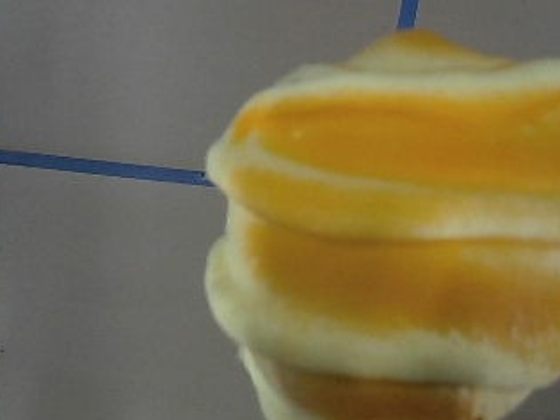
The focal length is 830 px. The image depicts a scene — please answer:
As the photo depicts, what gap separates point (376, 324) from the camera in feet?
0.389

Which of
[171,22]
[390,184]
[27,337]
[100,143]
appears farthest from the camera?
[27,337]

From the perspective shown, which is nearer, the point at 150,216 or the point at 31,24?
the point at 31,24

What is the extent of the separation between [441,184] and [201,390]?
0.523m

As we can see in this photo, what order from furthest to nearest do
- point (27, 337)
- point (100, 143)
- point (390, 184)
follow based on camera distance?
point (27, 337) → point (100, 143) → point (390, 184)

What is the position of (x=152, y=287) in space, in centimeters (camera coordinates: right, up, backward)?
(-8.7, -5.2, -57.3)

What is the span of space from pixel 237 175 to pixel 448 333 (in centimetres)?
3.8

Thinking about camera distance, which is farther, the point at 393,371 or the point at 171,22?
the point at 171,22

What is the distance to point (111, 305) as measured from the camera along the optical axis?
58.0 cm

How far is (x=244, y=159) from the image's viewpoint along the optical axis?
12.3cm

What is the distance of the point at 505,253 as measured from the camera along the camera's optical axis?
0.118 meters

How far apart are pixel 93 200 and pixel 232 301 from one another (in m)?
0.431

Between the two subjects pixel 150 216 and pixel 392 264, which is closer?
pixel 392 264

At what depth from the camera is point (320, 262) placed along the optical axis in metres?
0.119

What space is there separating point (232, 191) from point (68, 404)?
1.762ft

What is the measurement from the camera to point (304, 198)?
0.118 metres

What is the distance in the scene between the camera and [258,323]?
0.402ft

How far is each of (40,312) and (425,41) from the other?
0.500 meters

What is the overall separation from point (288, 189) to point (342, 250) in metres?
0.012

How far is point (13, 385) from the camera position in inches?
24.11

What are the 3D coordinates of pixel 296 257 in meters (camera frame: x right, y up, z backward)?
(0.002, -0.007, -0.121)

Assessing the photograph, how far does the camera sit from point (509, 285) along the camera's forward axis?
0.391ft

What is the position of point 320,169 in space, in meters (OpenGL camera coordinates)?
(0.006, 0.006, -0.119)
